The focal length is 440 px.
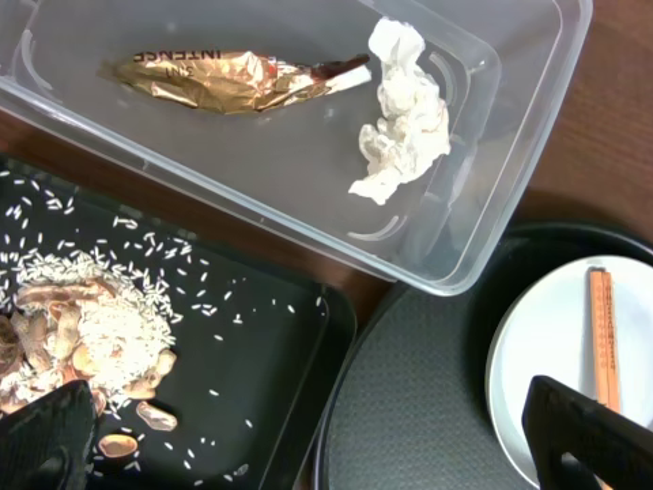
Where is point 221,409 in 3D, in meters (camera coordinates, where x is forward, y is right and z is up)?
(0.304, -0.073, -0.114)

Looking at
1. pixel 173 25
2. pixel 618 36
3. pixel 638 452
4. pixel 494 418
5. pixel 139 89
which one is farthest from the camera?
pixel 618 36

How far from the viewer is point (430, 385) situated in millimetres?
333

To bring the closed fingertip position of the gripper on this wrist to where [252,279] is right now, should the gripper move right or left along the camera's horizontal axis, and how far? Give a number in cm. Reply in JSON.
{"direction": "left", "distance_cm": 4.8}

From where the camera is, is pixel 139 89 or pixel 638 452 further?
pixel 139 89

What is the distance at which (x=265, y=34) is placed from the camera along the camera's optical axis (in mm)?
307

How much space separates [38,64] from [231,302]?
20.0 cm

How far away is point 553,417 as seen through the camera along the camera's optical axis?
0.087 m

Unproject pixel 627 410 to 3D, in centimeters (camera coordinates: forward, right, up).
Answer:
(36.0, 24.4, -13.4)

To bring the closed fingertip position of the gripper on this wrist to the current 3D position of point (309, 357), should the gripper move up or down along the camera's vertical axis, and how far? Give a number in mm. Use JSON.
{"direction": "down", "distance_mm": 46}

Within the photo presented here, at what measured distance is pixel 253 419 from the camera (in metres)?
0.308

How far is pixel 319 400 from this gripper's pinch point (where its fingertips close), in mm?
227

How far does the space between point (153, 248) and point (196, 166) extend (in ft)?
0.205

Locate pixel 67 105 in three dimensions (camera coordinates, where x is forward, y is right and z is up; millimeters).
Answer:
(282, -170, 91)

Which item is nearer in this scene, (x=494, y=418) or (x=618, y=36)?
(x=494, y=418)

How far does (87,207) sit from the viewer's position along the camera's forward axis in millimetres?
285

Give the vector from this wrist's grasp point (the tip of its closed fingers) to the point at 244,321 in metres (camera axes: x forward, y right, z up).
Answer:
(0.211, -0.054, -0.020)

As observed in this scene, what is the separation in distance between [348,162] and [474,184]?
8.7 centimetres

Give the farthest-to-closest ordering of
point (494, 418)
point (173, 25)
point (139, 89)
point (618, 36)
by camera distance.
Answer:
point (618, 36) > point (494, 418) > point (173, 25) > point (139, 89)

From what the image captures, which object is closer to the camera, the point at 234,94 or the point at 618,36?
the point at 234,94

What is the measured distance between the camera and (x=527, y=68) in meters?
0.266

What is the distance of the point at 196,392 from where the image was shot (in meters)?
0.300

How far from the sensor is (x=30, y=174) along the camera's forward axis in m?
0.279

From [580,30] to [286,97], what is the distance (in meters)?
0.170

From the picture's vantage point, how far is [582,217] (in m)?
0.360

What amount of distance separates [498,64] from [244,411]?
0.308m

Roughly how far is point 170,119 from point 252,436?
0.226 meters
